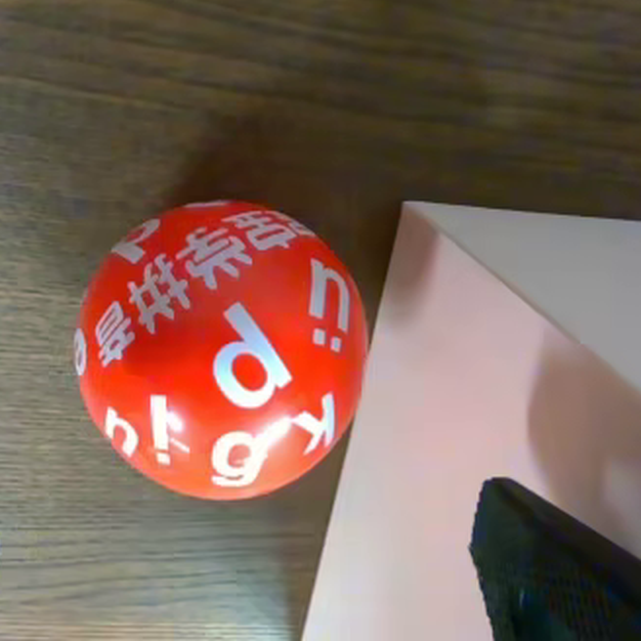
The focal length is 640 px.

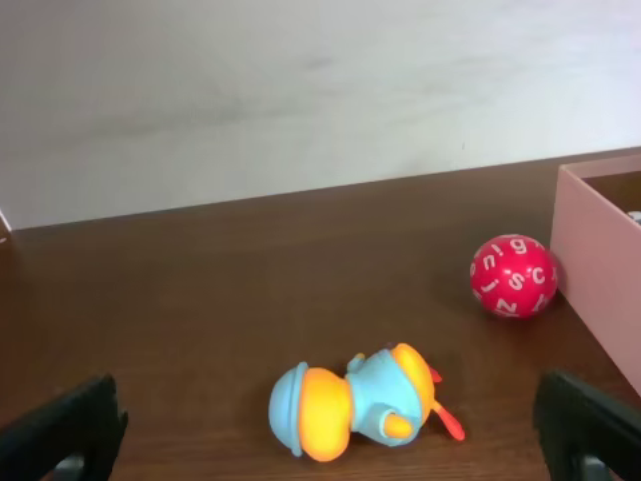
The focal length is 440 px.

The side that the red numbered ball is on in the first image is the left.
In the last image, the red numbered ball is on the right.
